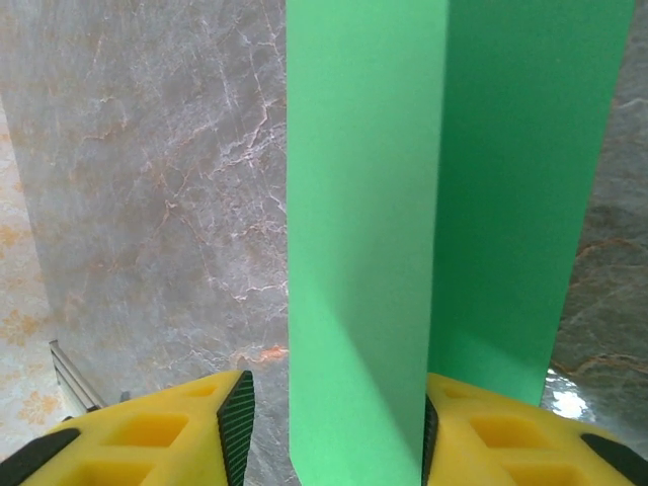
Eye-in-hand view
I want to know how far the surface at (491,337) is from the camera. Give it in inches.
4.0in.
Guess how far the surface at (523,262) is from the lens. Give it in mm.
The camera is 92mm from the surface at (523,262).
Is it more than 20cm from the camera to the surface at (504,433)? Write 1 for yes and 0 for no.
0
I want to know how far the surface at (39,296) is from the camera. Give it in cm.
The depth is 61.4cm.
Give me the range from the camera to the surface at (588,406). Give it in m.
The camera is 0.092m from the surface at (588,406).
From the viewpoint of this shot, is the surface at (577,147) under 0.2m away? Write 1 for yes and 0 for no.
1
